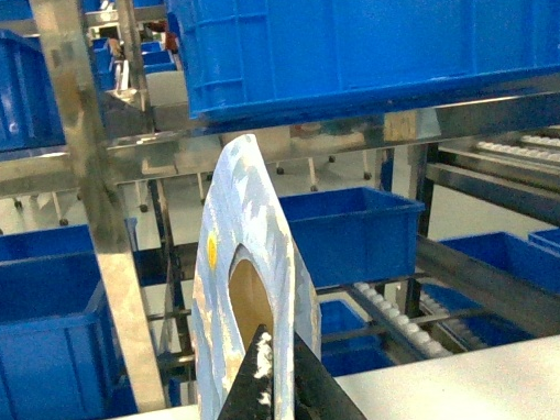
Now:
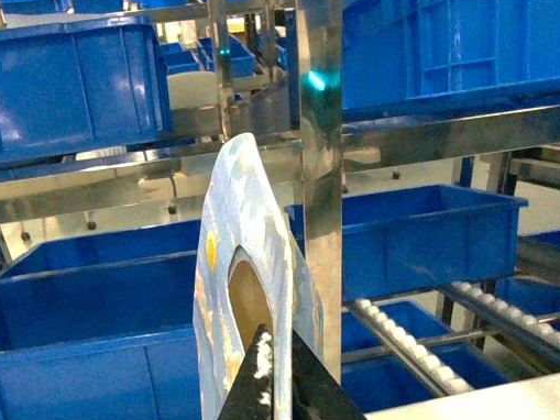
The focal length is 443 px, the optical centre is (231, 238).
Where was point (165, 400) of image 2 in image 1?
[20, 390]
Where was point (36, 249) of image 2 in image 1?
out of view
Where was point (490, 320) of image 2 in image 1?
[377, 319]
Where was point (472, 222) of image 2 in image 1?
[370, 225]
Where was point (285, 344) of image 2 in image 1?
on the gripper
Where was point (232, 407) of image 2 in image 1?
on the gripper
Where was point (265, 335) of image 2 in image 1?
on the gripper
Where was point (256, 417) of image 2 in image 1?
on the gripper
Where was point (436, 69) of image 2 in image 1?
[200, 87]
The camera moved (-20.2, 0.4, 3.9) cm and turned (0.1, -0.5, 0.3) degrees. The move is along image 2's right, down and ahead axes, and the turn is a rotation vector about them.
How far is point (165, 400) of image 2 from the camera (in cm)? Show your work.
In image 1: (20, 390)
Lens distortion: small
Corrected for the turn = (20, 390) rotated by (-0.1, 0.5, -0.3) degrees = (25, 391)
Shift in x = 25 - 165 = -140 px
Pixels from centre = 25 - 231 = -206 px
Depth = (focal length * move right - pixels from centre * move ahead) / shift = (443 * (-20.2) - (-206) * 3.9) / (-140) = (-8948.6 - (-803.4)) / (-140) = -8145.2 / (-140) = 58.2 cm
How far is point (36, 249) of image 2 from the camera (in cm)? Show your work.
In image 1: out of view, so can't triangulate
Depth by eye: about 112.4 cm
